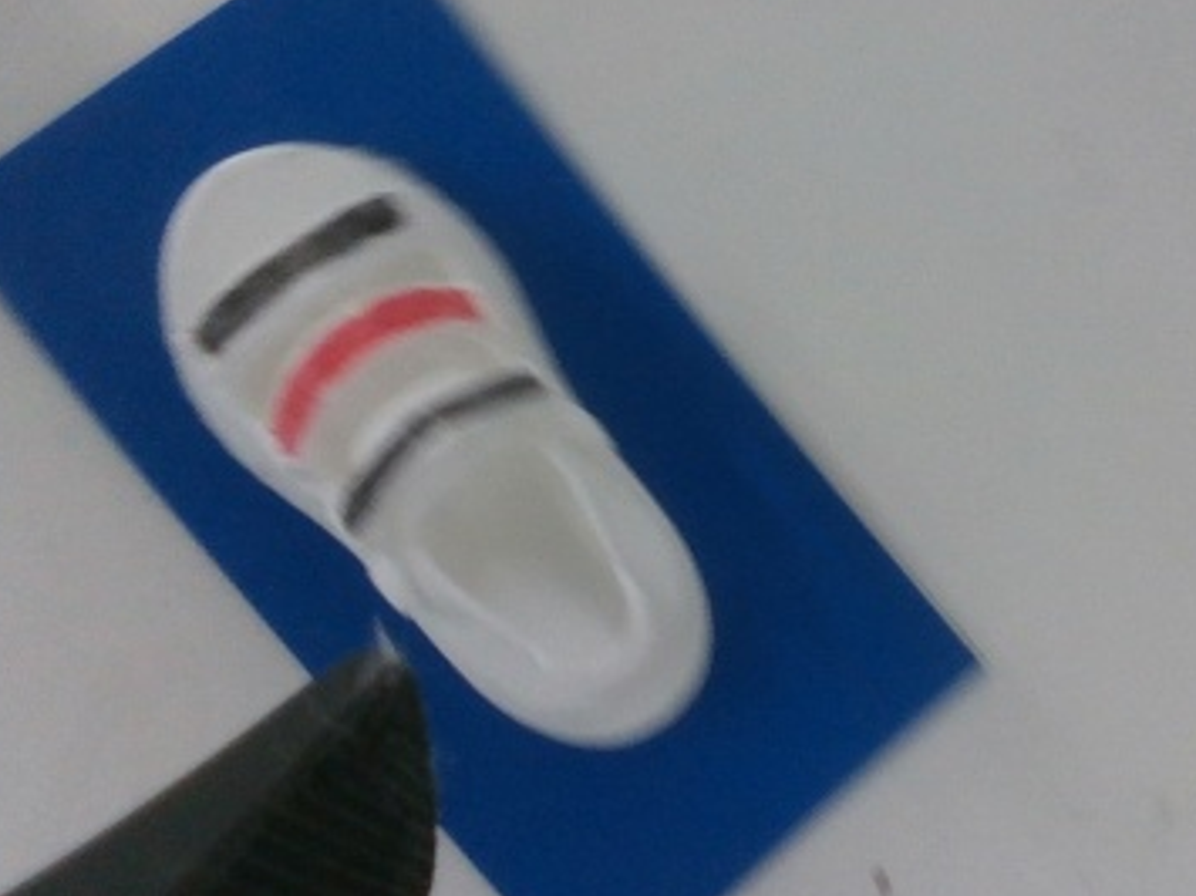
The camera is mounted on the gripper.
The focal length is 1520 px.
physical length of the shoe located at x=365, y=372:
0.134 metres
true width of the shoe located at x=365, y=372:
0.050 metres
depth at the shoe located at x=365, y=372:
0.259 metres
